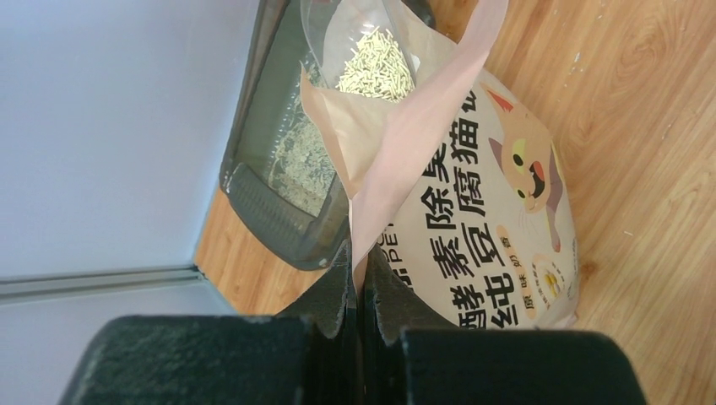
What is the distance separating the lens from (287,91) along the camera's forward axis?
56.3cm

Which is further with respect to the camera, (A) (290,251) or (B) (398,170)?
(A) (290,251)

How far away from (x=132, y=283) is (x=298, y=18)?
1.817ft

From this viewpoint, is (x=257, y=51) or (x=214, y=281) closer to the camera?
(x=257, y=51)

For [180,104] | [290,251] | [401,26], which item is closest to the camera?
[401,26]

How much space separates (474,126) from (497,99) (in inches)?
1.72

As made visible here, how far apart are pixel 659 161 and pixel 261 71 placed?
1.577ft

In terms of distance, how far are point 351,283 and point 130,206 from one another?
667 millimetres

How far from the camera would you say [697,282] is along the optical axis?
28.3cm

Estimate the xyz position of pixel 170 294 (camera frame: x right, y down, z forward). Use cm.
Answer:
(-37.5, 17.0, 69.9)

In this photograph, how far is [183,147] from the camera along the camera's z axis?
0.652 m

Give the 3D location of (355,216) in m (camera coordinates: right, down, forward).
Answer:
(-0.003, 0.003, 0.119)

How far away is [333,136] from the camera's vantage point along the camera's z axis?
14.7 cm

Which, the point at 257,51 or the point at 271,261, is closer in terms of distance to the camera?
the point at 257,51

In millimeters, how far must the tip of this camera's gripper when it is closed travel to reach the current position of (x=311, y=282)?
405

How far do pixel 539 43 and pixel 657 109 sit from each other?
124mm

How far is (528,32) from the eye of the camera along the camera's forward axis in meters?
0.371

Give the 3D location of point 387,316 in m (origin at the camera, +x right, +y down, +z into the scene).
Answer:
(0.005, 0.024, 0.080)

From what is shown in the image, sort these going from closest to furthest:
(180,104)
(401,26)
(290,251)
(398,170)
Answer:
(398,170) → (401,26) → (290,251) → (180,104)

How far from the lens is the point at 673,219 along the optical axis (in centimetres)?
29.5

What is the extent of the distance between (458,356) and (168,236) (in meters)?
0.784

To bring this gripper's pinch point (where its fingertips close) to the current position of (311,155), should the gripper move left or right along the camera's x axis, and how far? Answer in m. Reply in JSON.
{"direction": "left", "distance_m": 0.078}

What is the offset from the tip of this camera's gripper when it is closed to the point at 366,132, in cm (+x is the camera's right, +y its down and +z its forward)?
(0.2, -4.8, 0.2)

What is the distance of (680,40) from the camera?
0.980 feet

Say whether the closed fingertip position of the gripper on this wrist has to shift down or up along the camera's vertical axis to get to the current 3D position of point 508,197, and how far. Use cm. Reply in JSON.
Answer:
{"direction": "up", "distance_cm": 2.3}

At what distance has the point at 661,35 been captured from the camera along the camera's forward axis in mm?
306

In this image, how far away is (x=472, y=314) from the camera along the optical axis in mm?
183
